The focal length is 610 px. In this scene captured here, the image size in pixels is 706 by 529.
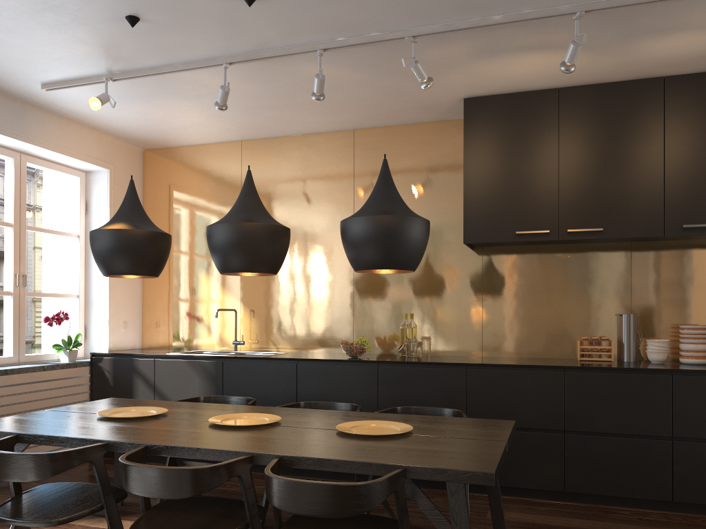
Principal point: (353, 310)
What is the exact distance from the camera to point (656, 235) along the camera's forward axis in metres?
3.99

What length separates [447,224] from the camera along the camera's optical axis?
4.90 m

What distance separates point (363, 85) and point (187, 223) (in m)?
2.32

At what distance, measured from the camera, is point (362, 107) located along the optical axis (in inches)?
182

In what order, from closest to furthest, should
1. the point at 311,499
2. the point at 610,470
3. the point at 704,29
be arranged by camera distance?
1. the point at 311,499
2. the point at 704,29
3. the point at 610,470

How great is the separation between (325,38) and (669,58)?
2108 millimetres

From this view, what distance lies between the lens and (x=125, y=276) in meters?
3.36

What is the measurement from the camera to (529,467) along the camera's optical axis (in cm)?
401

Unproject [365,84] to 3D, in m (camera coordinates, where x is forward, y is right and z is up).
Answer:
(4.16, 0.08, 1.54)

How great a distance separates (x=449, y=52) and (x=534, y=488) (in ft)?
9.20

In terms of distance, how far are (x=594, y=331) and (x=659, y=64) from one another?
6.08 ft

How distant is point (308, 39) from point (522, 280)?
2389mm

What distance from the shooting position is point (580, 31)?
3.37 metres

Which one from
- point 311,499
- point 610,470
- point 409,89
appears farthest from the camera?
point 409,89

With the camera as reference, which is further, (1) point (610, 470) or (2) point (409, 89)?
(2) point (409, 89)

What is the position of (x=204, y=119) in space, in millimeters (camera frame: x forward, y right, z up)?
(4923, -1200, 1542)

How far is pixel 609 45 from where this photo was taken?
11.7 ft

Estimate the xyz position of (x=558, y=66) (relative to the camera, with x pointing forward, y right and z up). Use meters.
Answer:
(3.85, 1.30, 1.54)

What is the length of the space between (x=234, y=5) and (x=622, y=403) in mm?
3225

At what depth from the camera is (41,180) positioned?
2183 inches

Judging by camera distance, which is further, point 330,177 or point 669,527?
point 330,177

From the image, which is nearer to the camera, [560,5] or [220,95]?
[560,5]

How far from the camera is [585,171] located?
413cm
